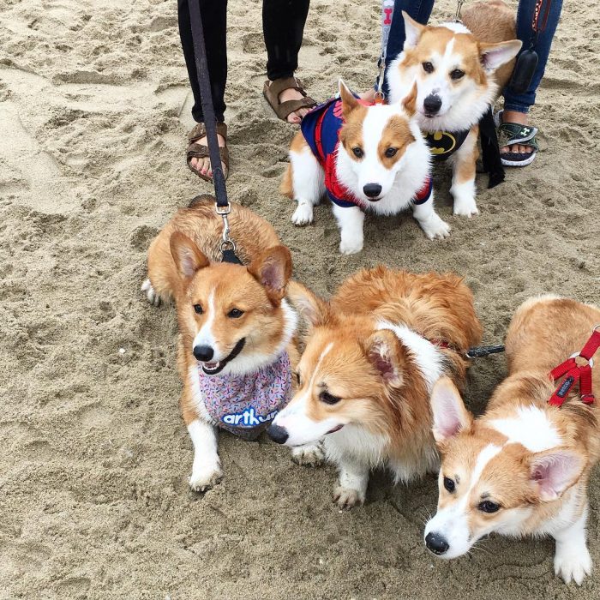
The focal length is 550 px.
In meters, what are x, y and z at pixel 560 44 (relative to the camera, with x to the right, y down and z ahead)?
(2.48, -2.44, 5.23)

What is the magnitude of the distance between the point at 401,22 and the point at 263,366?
9.72 ft

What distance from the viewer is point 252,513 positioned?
88.1 inches

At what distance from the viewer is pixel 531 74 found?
377 centimetres

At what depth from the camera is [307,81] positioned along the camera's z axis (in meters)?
4.88

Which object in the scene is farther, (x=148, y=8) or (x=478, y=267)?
(x=148, y=8)

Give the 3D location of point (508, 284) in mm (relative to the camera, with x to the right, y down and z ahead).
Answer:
(1193, -91, 3129)

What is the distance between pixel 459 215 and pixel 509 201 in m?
0.37

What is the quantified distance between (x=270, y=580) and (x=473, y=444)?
0.94 meters

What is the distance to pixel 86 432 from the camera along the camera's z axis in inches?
98.8

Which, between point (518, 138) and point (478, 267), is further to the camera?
point (518, 138)

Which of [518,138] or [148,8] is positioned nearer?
[518,138]

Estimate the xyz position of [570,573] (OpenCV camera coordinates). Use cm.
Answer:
(99, 100, 200)

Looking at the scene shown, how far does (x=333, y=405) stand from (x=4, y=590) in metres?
1.40

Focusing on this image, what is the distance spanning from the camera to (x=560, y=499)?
1790 mm

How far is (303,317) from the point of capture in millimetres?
2172

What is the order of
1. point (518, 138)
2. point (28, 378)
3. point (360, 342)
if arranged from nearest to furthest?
point (360, 342), point (28, 378), point (518, 138)

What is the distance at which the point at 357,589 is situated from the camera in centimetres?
202

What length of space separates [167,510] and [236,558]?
36 centimetres

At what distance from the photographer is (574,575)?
2.00 meters

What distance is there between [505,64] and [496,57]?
35 cm

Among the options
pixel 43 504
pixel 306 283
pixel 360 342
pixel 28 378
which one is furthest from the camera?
pixel 306 283

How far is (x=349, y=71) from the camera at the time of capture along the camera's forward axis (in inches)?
197
